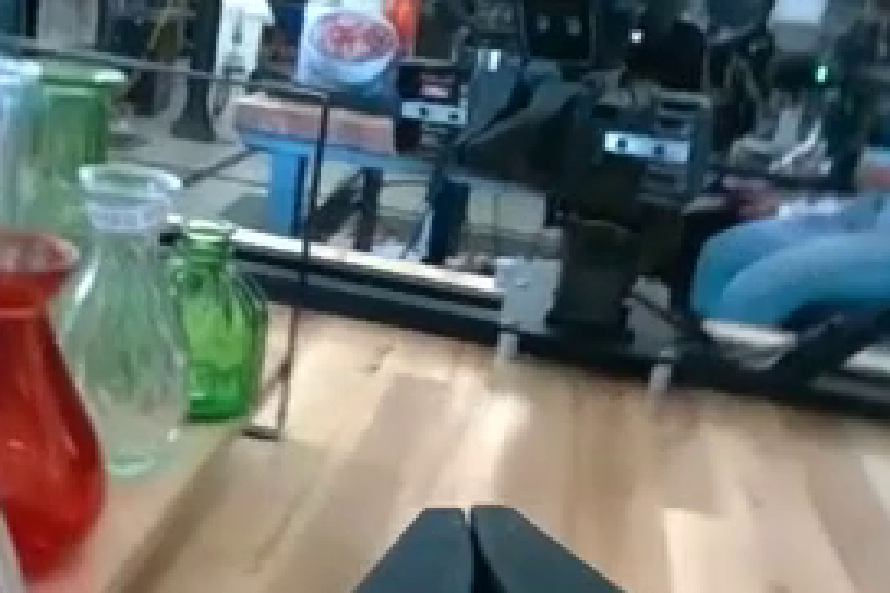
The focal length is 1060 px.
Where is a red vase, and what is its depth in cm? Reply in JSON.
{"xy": [27, 417], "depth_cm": 31.7}
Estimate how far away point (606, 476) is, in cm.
59.0
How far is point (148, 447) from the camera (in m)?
0.412
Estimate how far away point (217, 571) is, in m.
0.441
